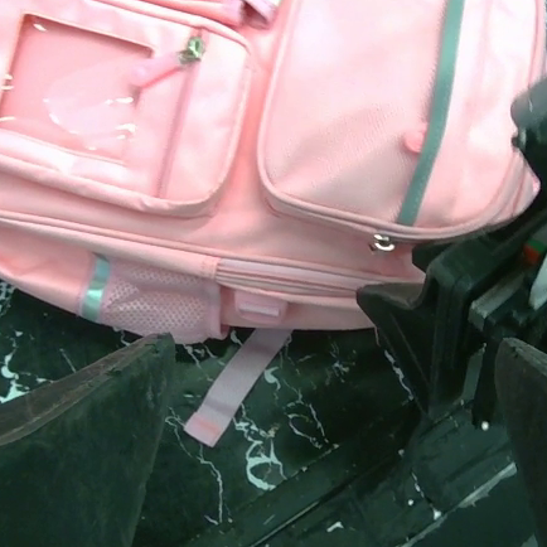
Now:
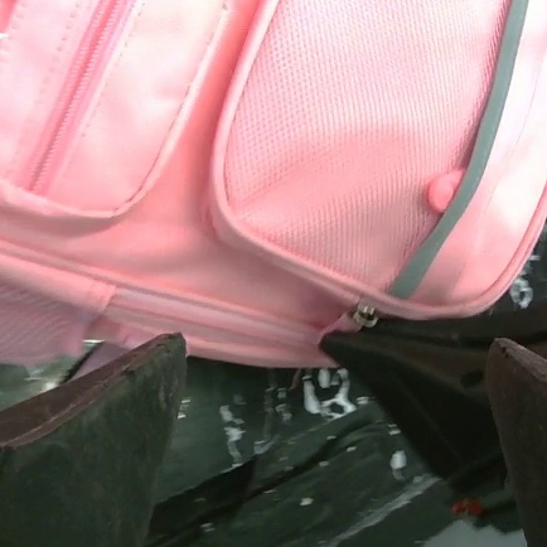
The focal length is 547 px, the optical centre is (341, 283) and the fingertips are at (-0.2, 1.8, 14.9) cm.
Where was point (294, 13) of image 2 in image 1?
[293, 57]
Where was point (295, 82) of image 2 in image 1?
[299, 97]
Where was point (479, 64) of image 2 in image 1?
[429, 45]
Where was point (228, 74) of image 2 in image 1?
[261, 106]
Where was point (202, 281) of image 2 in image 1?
[275, 247]
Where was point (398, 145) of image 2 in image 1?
[375, 115]
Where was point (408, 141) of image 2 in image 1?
[382, 111]
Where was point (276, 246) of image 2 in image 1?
[306, 203]
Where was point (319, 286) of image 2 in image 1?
[343, 226]
